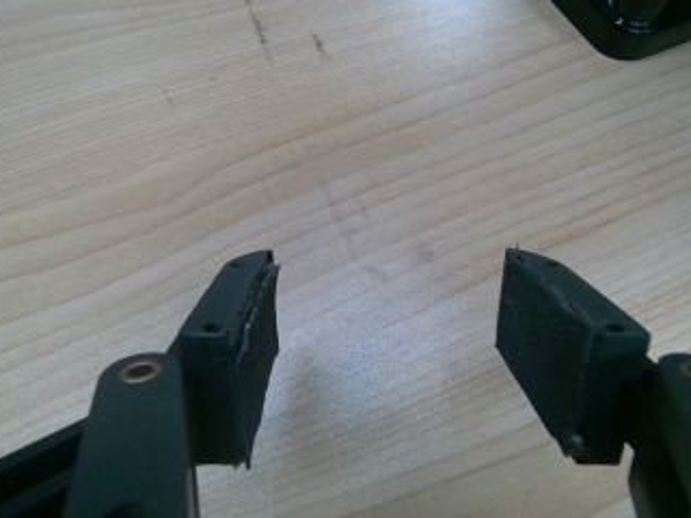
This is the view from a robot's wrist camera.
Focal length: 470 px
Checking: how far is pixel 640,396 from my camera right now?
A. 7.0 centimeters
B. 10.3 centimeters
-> A. 7.0 centimeters
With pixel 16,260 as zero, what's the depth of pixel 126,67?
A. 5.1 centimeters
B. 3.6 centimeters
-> B. 3.6 centimeters
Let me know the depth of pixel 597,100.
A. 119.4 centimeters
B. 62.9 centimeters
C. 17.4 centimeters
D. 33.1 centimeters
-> C. 17.4 centimeters
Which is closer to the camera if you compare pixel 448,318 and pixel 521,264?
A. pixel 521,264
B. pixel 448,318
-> A. pixel 521,264
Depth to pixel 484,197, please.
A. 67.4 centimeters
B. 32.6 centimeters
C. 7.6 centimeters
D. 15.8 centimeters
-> D. 15.8 centimeters
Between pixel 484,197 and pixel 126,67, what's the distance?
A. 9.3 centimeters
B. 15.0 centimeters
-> B. 15.0 centimeters
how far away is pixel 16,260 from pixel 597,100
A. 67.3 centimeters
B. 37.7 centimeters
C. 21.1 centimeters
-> C. 21.1 centimeters
